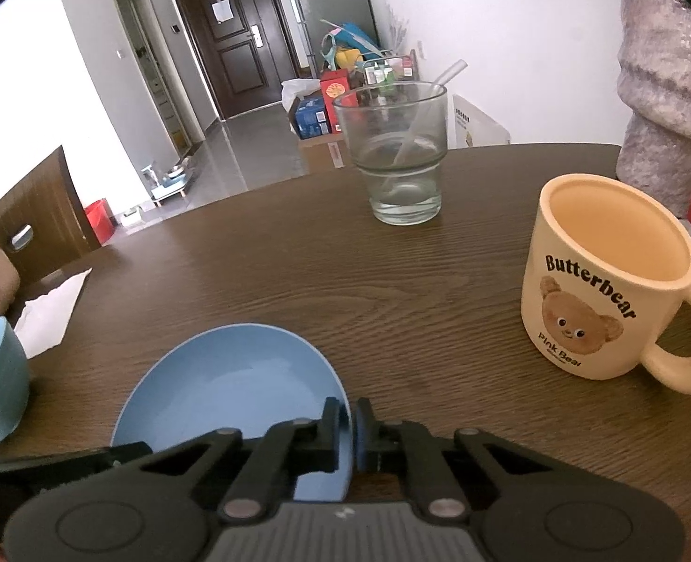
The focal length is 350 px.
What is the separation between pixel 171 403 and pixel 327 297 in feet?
0.42

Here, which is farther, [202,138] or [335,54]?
[202,138]

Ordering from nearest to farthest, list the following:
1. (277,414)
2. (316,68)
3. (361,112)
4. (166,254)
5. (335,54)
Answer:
(277,414) → (361,112) → (166,254) → (335,54) → (316,68)

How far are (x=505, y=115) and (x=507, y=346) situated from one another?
0.81 m

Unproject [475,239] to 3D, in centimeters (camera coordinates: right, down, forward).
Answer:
(10.2, -3.5, 26.0)

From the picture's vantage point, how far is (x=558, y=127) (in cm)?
54.3

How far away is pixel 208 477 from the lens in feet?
0.20

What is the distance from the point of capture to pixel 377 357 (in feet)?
0.66

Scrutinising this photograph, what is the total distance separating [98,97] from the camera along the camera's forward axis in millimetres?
1796

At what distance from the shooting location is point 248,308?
256mm

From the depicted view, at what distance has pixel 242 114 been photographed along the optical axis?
4.12 meters

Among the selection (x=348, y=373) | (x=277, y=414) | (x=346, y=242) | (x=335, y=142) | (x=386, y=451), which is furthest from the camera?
(x=335, y=142)

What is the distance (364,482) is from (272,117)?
4.06 metres

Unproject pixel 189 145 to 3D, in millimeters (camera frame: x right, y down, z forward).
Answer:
(-1761, -1593, 3489)

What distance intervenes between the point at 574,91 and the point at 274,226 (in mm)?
564

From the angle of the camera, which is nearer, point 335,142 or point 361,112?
point 361,112

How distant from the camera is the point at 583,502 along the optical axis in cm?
4.4

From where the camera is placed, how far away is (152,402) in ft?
0.55

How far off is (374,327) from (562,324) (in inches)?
4.48

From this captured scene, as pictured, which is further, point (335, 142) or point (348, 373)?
point (335, 142)

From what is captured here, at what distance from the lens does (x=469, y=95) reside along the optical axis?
37.79 inches

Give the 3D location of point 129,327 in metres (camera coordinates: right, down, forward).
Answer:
(-0.199, 0.038, 0.275)

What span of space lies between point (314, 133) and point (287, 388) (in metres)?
1.64
